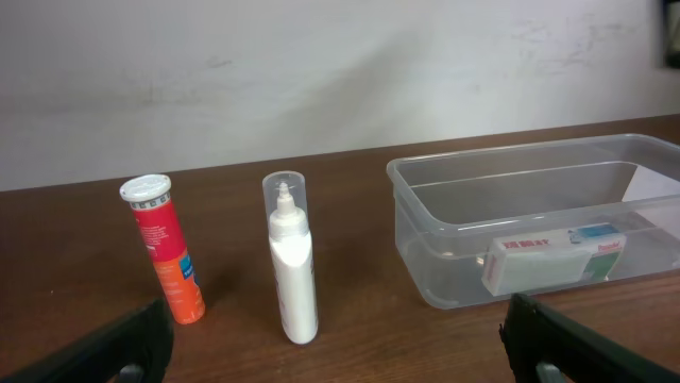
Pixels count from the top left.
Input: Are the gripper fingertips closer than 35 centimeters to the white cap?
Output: yes
